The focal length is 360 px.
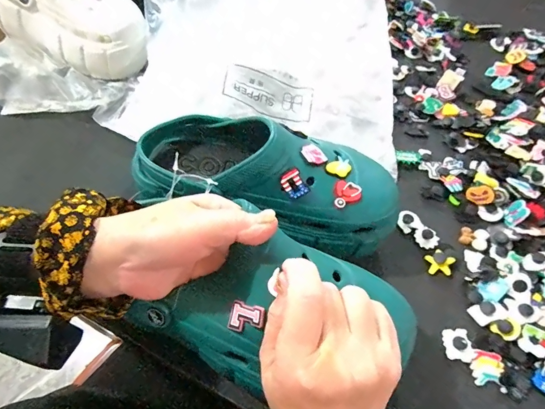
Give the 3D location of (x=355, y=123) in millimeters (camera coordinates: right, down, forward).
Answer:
(101, -99, 457)

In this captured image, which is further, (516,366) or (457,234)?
(457,234)

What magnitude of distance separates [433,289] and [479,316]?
4.2cm

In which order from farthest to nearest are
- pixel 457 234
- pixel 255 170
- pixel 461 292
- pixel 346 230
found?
pixel 457 234 → pixel 461 292 → pixel 346 230 → pixel 255 170

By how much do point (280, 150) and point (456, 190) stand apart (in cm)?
23.5

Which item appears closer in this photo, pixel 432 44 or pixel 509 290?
pixel 509 290

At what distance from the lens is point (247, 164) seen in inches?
11.50

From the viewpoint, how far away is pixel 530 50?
57.2 centimetres

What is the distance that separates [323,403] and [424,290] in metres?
0.218

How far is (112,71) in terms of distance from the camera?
1.589 feet

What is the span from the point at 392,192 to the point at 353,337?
0.567 ft

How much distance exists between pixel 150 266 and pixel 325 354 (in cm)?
11.5

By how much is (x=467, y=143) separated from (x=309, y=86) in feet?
0.684

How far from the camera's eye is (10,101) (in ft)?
1.508

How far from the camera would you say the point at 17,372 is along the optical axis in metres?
1.023

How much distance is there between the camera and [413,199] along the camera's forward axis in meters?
0.418

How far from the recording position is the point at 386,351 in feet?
0.659

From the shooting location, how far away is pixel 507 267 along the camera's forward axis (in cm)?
36.3

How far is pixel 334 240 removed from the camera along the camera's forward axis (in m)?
0.326

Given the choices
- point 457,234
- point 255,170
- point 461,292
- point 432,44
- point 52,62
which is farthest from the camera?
point 432,44

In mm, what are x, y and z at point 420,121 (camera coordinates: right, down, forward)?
(191, -107, 489)

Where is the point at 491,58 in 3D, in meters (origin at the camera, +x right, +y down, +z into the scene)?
(0.320, -0.214, 0.565)

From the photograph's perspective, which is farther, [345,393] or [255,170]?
[255,170]
